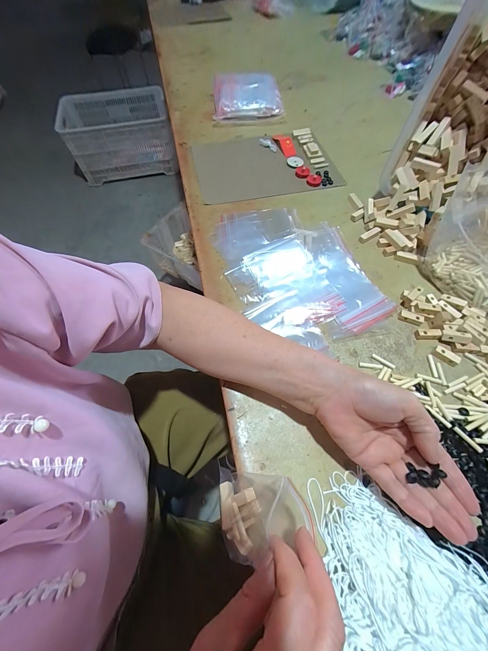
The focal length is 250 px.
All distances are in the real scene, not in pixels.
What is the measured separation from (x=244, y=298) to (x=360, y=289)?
0.576 feet

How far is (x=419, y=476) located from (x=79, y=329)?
0.333m

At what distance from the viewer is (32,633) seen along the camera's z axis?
184 millimetres

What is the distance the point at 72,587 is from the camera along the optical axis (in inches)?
8.35

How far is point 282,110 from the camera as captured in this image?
2.086ft

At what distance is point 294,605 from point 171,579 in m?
0.321

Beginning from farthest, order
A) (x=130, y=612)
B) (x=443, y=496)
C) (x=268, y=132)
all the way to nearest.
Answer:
(x=268, y=132) > (x=130, y=612) > (x=443, y=496)

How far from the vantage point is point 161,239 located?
107.0 centimetres

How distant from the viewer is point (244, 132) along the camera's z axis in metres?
0.619

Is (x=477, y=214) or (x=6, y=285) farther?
(x=477, y=214)

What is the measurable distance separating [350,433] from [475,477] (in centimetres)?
16.0

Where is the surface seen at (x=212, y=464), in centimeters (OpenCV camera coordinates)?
(-11.4, 50.4, 92.2)

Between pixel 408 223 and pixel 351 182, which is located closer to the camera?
pixel 408 223

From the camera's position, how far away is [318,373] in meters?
0.249

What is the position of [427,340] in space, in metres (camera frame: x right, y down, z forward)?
(0.250, 0.020, 0.346)

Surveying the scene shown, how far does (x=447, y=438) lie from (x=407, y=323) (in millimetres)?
149

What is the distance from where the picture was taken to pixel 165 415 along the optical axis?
419mm

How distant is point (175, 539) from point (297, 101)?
102.6 centimetres

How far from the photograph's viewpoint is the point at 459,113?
0.393 m

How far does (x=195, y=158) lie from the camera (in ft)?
1.829

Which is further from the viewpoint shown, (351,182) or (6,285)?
(351,182)

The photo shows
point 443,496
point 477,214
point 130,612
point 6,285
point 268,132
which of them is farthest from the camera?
point 268,132

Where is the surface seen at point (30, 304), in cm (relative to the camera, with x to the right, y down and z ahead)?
(-16.2, -1.6, 19.3)
